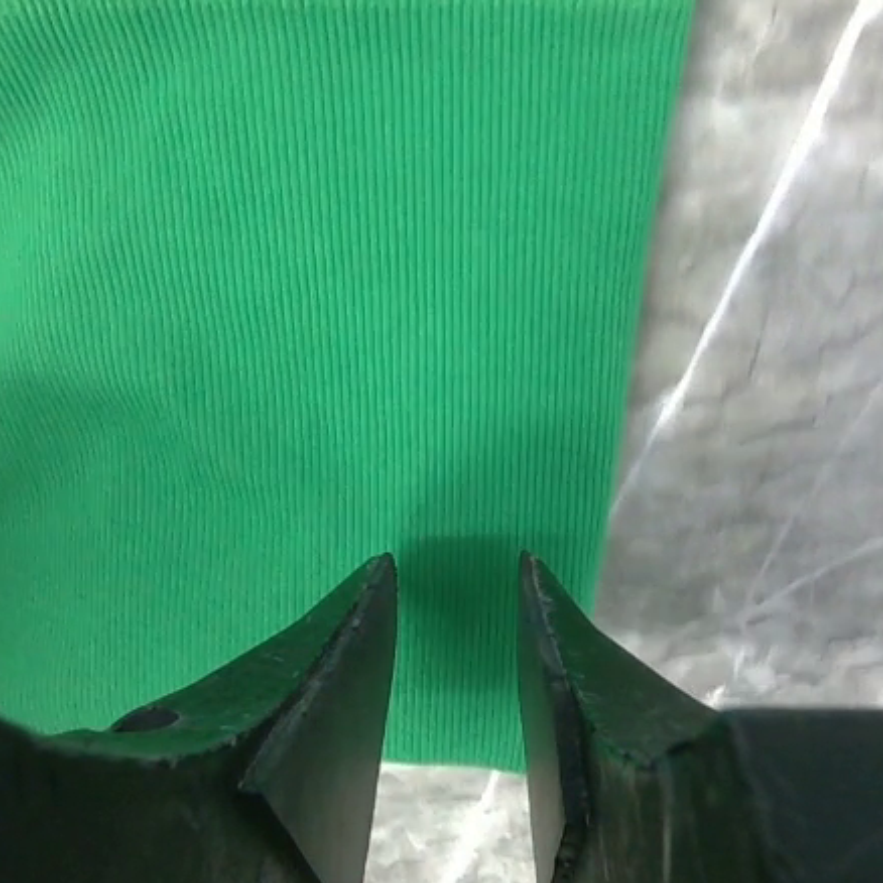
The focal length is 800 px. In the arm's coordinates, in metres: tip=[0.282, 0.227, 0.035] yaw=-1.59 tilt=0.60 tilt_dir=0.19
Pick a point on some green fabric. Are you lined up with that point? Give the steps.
Green fabric: at (220, 301)
Going straight down, the gripper lands at: (470, 539)
Offset right in the picture: about -0.048 m
Offset up in the picture: about 0.049 m
Picture right, in the arm's axes = (cos(yaw), sin(yaw)) = (cos(-1.59), sin(-1.59)) = (-0.019, -1.000)
Picture up, in the arm's axes = (-sin(yaw), cos(yaw)) = (1.000, -0.019)
Move = offset right * picture right + offset up * picture up = -0.048 * (-0.019, -1.000) + 0.049 * (1.000, -0.019) = (0.050, 0.047) m
Target = tip + move = (0.282, 0.227) + (0.050, 0.047) = (0.332, 0.274) m
Length of the move = sqrt(0.050^2 + 0.047^2) = 0.069 m
Lined up (within 0.02 m)? 0.069 >= 0.02, so no
